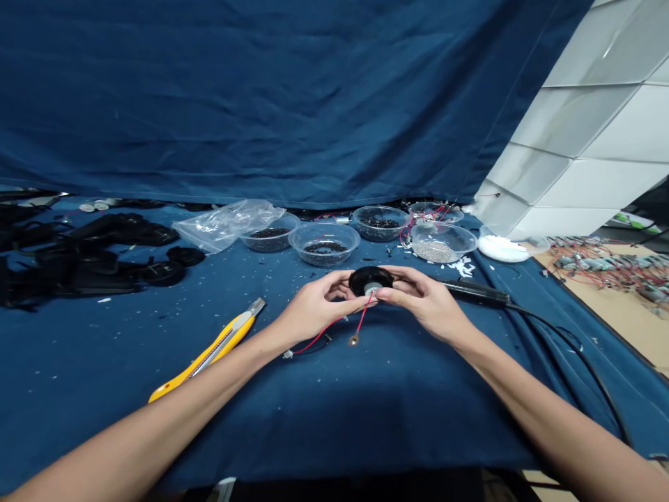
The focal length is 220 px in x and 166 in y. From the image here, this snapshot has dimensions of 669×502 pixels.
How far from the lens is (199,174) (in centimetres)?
55.9

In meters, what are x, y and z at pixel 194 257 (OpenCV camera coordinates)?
(-0.271, 0.017, 0.456)

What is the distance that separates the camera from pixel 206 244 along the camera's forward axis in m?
0.493

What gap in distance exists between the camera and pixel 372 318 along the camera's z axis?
13.66 inches

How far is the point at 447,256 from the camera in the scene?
0.462 meters

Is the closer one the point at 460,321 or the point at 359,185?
the point at 460,321

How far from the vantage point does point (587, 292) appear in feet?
1.259

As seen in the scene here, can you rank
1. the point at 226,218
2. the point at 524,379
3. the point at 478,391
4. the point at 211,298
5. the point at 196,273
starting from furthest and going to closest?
the point at 226,218 > the point at 196,273 > the point at 211,298 > the point at 478,391 > the point at 524,379

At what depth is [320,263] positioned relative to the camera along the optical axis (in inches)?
17.54

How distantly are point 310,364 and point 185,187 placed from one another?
0.628m

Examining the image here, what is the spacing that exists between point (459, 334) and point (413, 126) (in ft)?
1.667

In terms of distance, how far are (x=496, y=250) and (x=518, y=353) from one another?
0.947 ft

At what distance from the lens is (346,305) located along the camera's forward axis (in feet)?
0.804

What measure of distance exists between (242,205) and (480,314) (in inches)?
22.78

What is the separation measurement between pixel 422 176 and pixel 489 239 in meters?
0.266

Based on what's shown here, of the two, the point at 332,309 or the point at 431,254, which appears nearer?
the point at 332,309

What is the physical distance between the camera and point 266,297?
14.85 inches

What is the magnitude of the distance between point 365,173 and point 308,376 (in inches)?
20.50

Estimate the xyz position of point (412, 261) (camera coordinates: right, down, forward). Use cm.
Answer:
(16.9, 3.1, 46.1)

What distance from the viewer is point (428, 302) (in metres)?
0.238

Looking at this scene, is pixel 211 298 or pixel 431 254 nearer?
pixel 211 298

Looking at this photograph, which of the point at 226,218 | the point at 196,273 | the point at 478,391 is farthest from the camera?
the point at 226,218

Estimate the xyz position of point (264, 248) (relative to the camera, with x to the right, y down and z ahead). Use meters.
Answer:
(-0.147, -0.008, 0.483)
